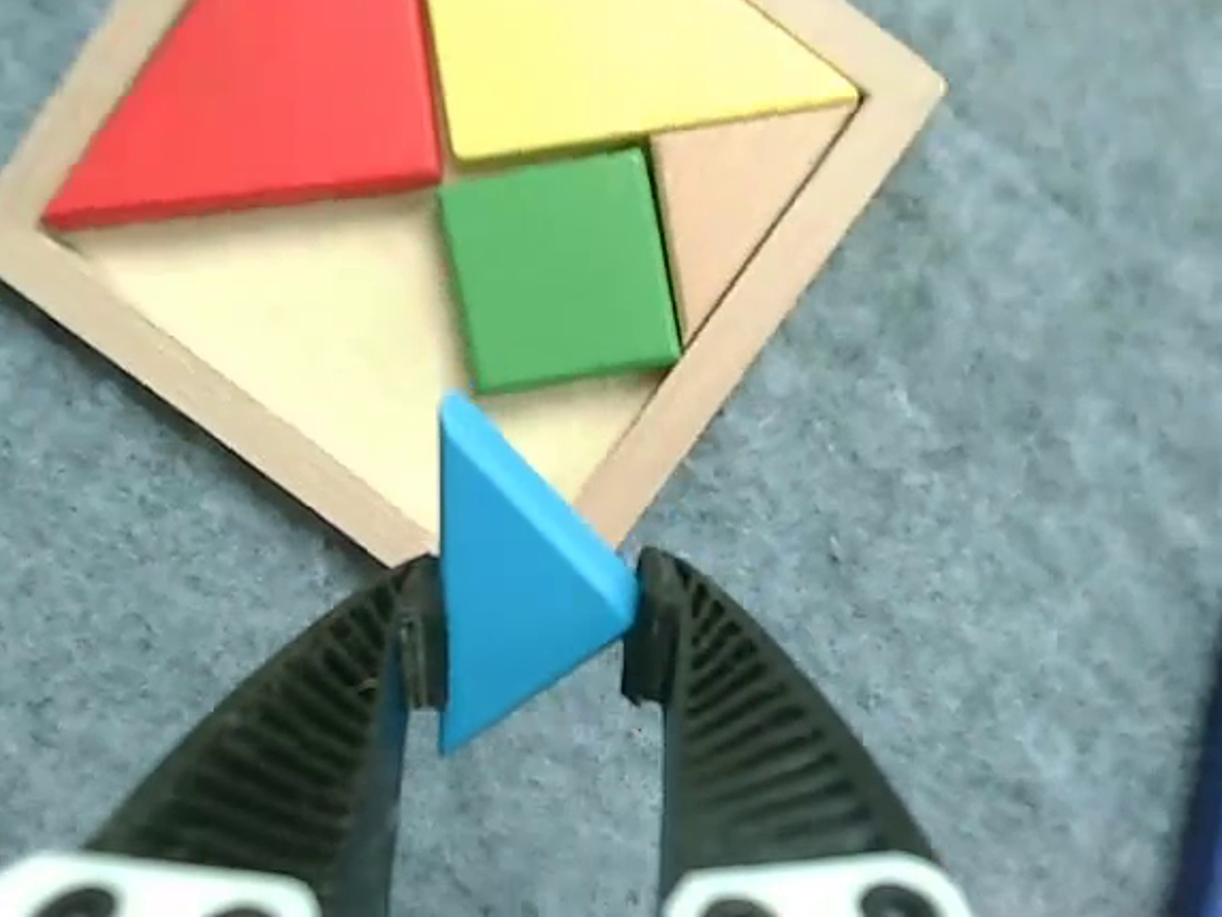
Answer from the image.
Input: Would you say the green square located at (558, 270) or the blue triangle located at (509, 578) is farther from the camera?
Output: Probably the green square.
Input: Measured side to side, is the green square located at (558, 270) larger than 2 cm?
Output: Yes
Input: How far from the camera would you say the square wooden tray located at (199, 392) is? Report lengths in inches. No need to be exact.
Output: 6 in from the camera.
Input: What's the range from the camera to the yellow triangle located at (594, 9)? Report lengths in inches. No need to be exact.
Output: The depth is 6 in.
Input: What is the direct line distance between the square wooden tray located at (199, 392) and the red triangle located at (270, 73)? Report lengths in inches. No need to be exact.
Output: Approximately 2 in.
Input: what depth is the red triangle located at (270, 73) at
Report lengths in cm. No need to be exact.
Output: About 16 cm from the camera.
